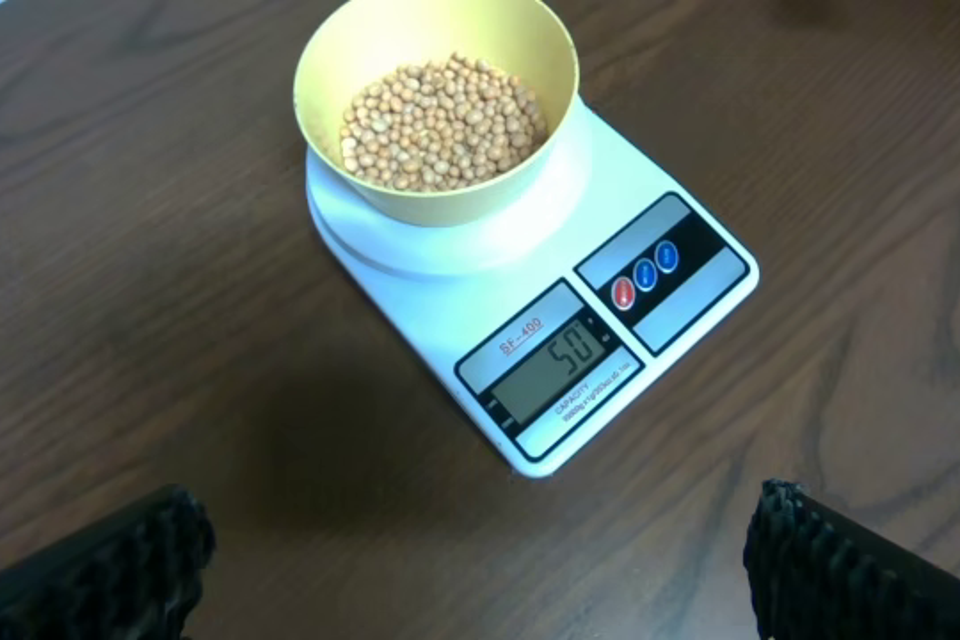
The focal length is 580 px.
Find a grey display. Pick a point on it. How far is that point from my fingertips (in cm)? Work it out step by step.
Where the fingertips would meet: at (476, 525), depth ≈ 9.5 cm
Grey display: at (571, 352), depth ≈ 25.8 cm
Forward = object depth - fingertip depth = 25.8 - 9.5 = 16.3 cm
Right of the fingertips ≈ 4.1 cm
Down from the fingertips ≈ -2.0 cm
Straight-line distance = sqrt(forward^2 + right^2 + down^2) = sqrt(16.3^2 + 4.1^2 + (-2.0)^2) = 16.9 cm
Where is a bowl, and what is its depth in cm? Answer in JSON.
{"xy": [381, 34], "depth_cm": 27.2}
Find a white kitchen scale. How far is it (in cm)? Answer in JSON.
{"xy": [552, 299], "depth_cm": 26.5}
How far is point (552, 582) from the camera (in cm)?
23.9
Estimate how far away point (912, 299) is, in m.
0.28
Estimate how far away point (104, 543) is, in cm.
7.1
